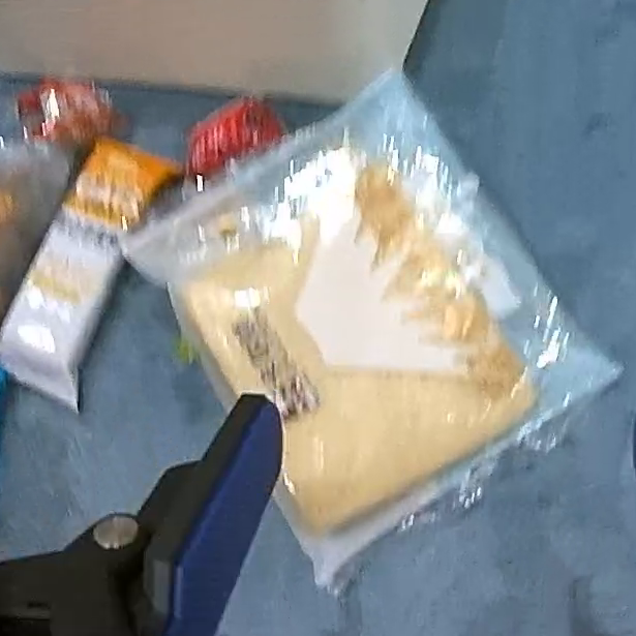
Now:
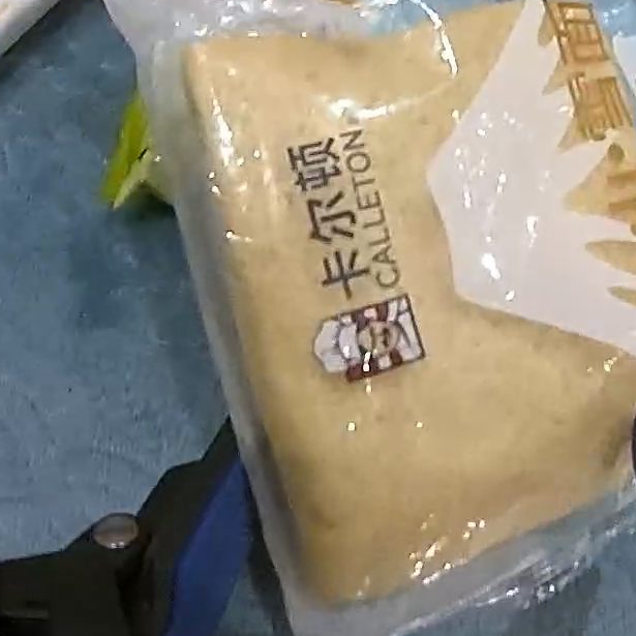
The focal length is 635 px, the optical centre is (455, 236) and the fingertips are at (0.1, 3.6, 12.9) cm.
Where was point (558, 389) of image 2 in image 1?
[407, 398]
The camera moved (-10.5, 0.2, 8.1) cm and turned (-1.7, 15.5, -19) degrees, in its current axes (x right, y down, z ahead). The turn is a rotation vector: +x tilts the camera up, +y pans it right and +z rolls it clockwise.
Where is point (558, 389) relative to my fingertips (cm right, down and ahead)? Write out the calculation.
Match in image 1: (407, 398)
Lens distortion: small
With the camera's turn undone = (407, 398) rotated by (1.7, -15.5, 19) degrees = (178, 334)
Disparity in x = 178 − 558 = -380 px
Pixels from centre = 178 − 455 = -277 px
Depth = (focal length × move right − pixels from centre × move ahead) ÷ disparity = (635 × (-10.5) − (-277) × 8.1) ÷ (-380) = (-6667.5 − (-2243.7)) ÷ (-380) = -4423.8 ÷ (-380) = 11.6 cm
Right of the camera = (x − centre x) × depth ÷ focal length = (558 − 455) × 11.6 ÷ 635 = 1.9 cm
Down from the camera = (y − centre y) × depth ÷ focal length = (389 − 236) × 11.6 ÷ 635 = 2.8 cm
From the fingertips = (right, down, depth) − fingertips = (1.9, 2.8, 11.6) − (0.1, 3.6, 12.9) = (1.8, -0.8, -1.3) cm
Between the fingers? maybe
